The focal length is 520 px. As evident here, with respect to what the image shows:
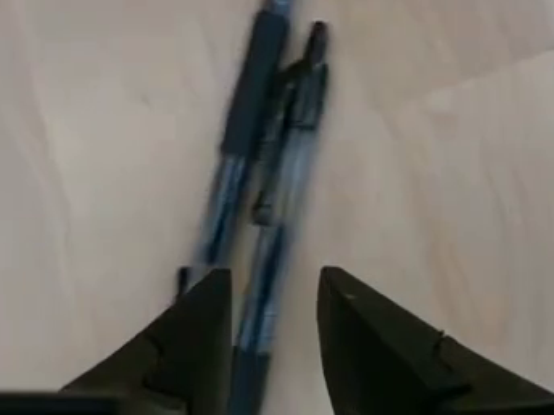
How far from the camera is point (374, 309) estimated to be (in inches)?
3.40

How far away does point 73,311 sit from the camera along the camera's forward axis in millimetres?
154

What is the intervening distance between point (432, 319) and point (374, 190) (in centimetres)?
3.6

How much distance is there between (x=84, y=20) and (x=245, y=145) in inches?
2.60

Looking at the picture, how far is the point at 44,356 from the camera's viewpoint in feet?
0.508

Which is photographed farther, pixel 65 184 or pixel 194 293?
pixel 65 184

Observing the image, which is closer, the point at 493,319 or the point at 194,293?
the point at 194,293

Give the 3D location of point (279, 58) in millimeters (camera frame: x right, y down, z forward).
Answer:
(0, -41, 144)

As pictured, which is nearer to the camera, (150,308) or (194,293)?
(194,293)

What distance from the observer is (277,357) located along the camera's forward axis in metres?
0.144

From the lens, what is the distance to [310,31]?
14.4cm

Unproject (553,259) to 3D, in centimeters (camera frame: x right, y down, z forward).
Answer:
(6.8, 1.3, 13.5)

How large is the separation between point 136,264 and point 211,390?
0.084 m

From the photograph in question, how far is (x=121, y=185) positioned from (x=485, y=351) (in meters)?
0.109

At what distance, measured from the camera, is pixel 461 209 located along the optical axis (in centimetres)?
13.8

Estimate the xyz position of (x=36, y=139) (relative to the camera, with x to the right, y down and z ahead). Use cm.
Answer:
(-7.6, -2.1, 15.7)

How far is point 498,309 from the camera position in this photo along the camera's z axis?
13.6 cm

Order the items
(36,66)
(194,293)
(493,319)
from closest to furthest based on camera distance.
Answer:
(194,293) → (493,319) → (36,66)

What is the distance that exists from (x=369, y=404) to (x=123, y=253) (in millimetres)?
94

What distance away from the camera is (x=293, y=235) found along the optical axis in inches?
5.68

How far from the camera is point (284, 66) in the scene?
0.145 meters

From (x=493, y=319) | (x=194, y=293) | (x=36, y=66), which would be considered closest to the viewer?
(x=194, y=293)

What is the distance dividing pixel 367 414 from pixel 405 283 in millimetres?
63
